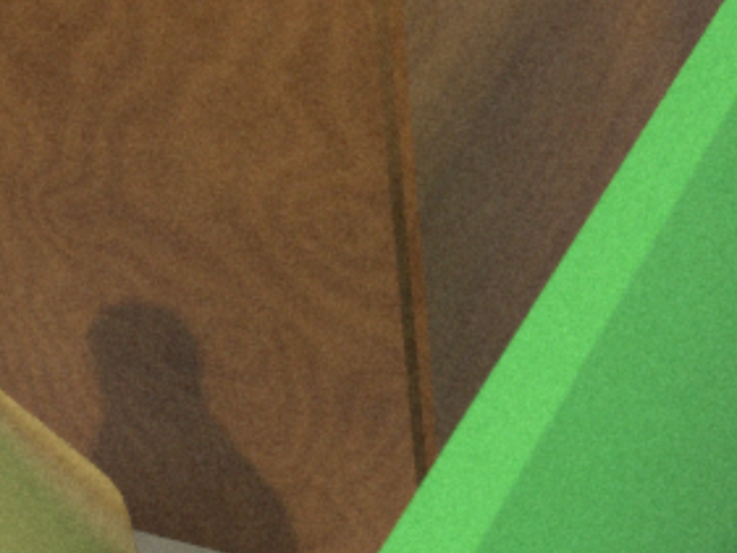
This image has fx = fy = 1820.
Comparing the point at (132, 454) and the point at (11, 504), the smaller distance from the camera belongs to the point at (11, 504).
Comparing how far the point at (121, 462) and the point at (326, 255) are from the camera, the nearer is the point at (326, 255).
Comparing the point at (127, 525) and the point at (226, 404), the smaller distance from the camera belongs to the point at (127, 525).
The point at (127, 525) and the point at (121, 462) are one hundred eighty-five millimetres apart.
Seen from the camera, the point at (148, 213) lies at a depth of four hundred sixty-two millimetres.
